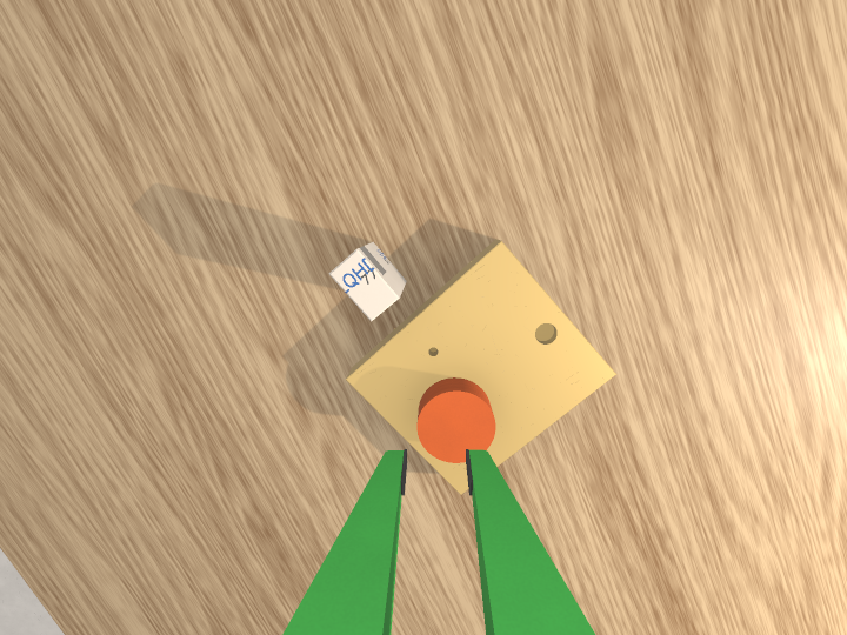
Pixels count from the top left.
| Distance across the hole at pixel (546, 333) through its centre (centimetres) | 1.2 cm |
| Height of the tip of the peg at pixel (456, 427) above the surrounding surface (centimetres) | 2.0 cm |
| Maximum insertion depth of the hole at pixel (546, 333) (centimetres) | 0.6 cm |
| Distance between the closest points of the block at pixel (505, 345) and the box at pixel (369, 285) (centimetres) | 1.7 cm |
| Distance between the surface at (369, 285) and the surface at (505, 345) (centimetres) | 8.7 cm |
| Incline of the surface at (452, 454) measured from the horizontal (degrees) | 0 degrees |
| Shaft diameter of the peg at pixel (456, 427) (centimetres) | 4.2 cm |
